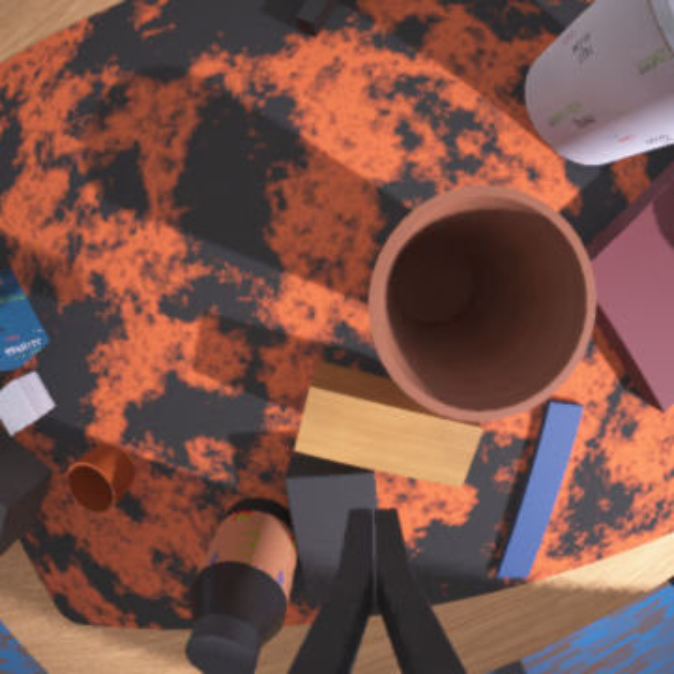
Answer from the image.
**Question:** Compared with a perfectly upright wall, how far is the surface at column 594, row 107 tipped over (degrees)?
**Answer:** 0

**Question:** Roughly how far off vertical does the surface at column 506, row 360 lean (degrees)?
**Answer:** 6

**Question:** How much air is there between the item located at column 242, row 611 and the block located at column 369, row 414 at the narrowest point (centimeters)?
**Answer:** 5.5

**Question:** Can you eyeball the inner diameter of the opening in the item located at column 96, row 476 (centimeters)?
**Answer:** 2.9

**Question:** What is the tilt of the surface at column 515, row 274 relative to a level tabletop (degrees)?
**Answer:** 84

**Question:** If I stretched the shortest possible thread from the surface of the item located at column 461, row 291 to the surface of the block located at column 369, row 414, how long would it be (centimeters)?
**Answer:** 2.5

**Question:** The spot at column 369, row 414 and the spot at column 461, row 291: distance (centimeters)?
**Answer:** 7.7

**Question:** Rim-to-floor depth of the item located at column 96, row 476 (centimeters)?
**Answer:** 2.6

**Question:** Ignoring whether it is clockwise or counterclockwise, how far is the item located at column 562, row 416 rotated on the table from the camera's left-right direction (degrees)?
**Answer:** 82

